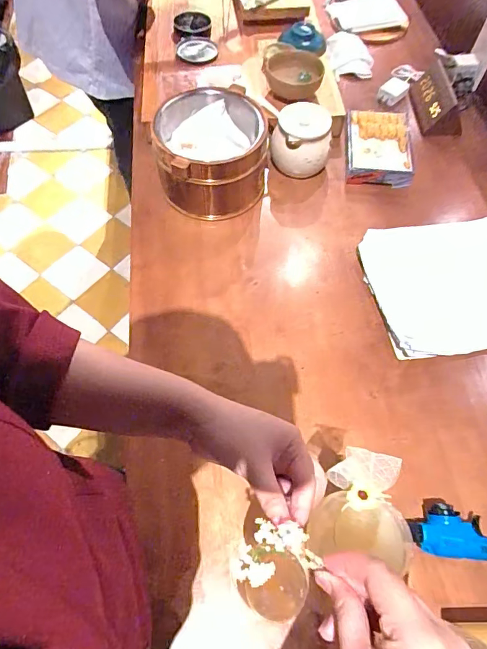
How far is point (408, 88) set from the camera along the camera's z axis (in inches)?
36.12

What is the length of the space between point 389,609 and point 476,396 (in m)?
0.476

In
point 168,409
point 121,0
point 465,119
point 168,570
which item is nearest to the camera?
point 168,409

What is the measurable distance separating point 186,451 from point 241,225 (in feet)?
1.338

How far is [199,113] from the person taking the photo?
0.748 metres

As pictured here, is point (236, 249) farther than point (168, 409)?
Yes

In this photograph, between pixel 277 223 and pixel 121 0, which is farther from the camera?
pixel 121 0

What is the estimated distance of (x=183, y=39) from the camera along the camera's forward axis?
0.949 m

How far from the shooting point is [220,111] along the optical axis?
0.740 metres

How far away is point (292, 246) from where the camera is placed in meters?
0.734

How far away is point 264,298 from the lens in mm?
691

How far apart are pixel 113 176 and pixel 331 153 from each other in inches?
59.26

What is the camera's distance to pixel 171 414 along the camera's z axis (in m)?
0.355

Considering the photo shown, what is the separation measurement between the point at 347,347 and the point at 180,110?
19.80 inches

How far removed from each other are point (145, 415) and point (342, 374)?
1.144ft

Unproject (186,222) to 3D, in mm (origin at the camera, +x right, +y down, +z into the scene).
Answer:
(-105, -187, 762)

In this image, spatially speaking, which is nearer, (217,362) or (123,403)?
(123,403)

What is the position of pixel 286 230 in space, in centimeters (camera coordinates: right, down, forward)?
(7.8, -16.9, 75.1)

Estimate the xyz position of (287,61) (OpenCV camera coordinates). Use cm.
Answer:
(8.9, -52.8, 83.5)

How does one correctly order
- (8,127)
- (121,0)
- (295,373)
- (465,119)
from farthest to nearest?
(8,127)
(121,0)
(465,119)
(295,373)

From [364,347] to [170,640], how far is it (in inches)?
17.92

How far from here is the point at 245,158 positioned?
2.136ft

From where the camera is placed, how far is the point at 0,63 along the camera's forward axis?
6.203 feet
